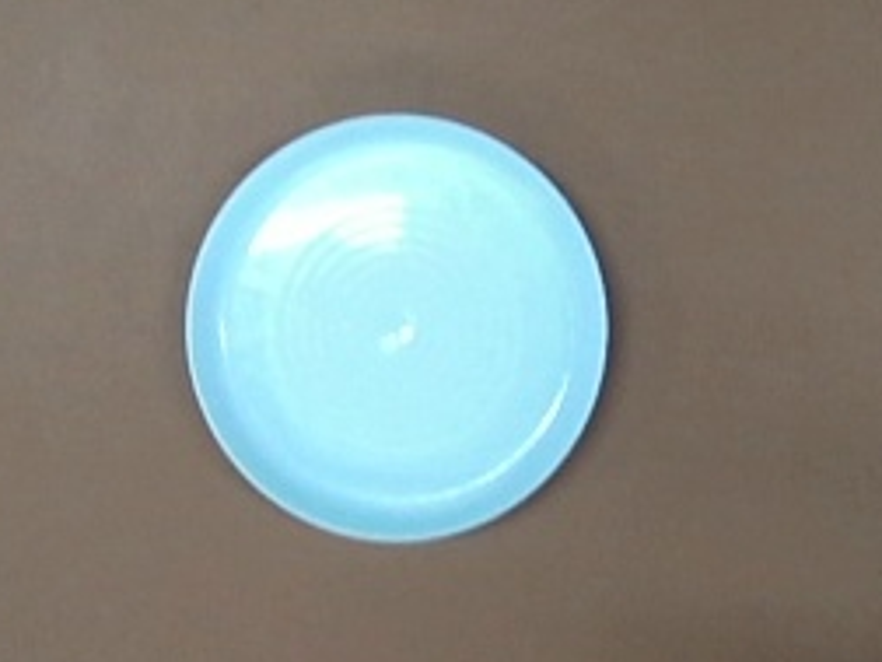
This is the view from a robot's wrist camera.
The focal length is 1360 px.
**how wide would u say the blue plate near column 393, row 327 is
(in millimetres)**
roughly 187 mm

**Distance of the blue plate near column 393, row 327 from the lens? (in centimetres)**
Close to 60.8 cm.

